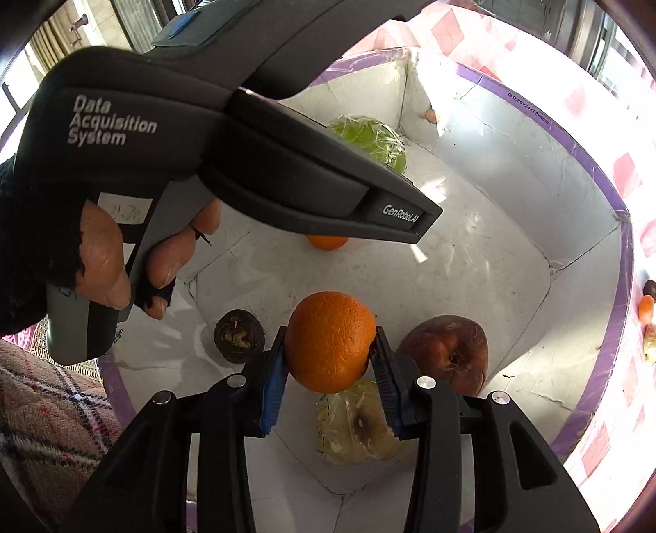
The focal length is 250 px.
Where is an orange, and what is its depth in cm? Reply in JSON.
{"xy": [330, 340], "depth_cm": 9.3}
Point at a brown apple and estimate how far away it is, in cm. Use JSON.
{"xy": [446, 352], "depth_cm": 12.9}
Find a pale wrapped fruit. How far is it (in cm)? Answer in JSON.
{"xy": [352, 427], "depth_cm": 14.1}
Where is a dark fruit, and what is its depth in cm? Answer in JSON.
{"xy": [239, 335], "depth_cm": 17.2}
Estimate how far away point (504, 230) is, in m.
0.205
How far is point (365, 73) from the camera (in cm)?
16.3
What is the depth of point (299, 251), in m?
0.218
